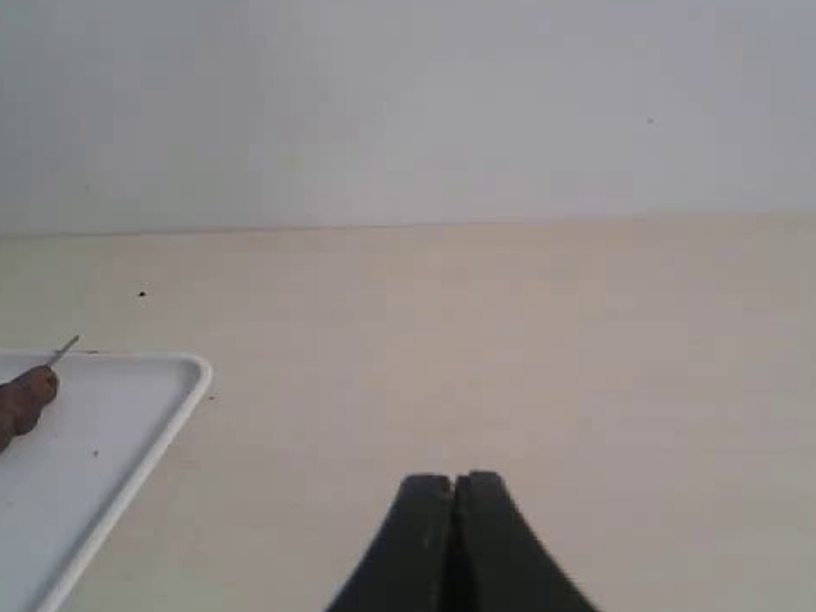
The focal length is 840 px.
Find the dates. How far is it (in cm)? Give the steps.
Pixel: (9, 409)
Edge pixels: (0, 384), (34, 425)
Apparent size = sqrt((34 - 0)^2 + (425 - 384)^2) = 53 px
Actual size ≈ 2.9 cm
Depth = focal length * actual size / apparent size = 840 * 2.9 / 53 = 46.0 cm
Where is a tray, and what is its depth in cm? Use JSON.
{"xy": [98, 474], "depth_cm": 43.9}
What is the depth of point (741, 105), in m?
0.614
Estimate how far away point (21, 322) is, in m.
0.595
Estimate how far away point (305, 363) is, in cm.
52.1
